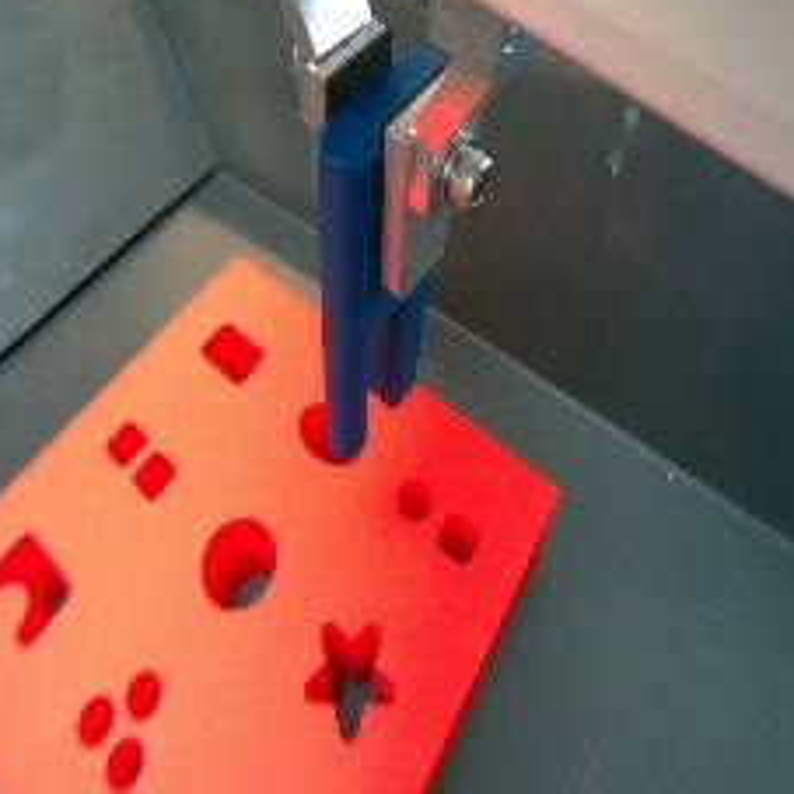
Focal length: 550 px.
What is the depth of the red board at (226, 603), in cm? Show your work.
Real span ≈ 23.0 cm
Opposite edges: (34, 459), (435, 760)
Apparent span = √((435 - 34)² + (760 - 459)²) = 501 px
Distance = focal length × real span / apparent span = 550 × 23.0 / 501 = 25.2 cm
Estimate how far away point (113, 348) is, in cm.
39.8
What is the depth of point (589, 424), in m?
0.346
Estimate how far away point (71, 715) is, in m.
0.227
